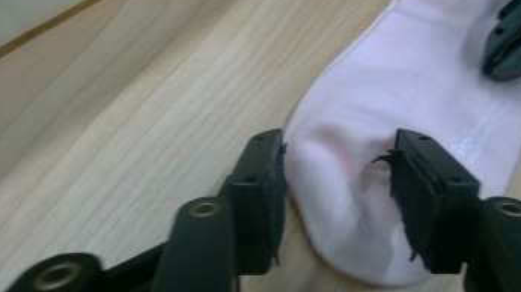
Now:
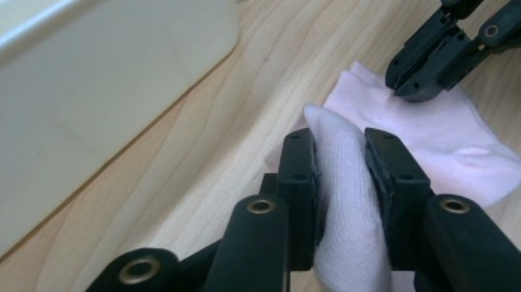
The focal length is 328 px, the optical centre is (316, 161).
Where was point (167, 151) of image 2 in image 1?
[115, 31]
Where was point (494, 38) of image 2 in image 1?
moved
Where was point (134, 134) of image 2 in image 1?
[70, 3]
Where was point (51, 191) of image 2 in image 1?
out of view
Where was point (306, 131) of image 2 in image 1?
on the gripper
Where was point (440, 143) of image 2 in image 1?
[437, 44]
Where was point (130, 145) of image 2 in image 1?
[64, 20]
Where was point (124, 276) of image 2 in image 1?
on the gripper
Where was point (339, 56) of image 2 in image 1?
out of view
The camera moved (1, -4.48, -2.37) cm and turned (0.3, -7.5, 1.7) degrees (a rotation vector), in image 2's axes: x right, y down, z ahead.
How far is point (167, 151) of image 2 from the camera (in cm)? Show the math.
Same point in image 1: (115, 31)
Lens distortion: small
Corrected for the turn = (115, 31) rotated by (-0.3, 7.5, -1.7) degrees = (167, 47)
Disparity in y = 47 − 151 = -104 px
Pixels from centre = 47 − 161 = -114 px
Depth = (focal length × move down − pixels from centre × move ahead) ÷ disparity = (328 × (-4.48) − (-114) × (-2.37)) ÷ (-104) = (-1469.44 − 270.18) ÷ (-104) = -1739.62 ÷ (-104) = 16.7 cm
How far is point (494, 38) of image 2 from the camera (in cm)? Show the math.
Same point in image 1: it moved, so can't triangulate
Depth ≈ 13.4 cm
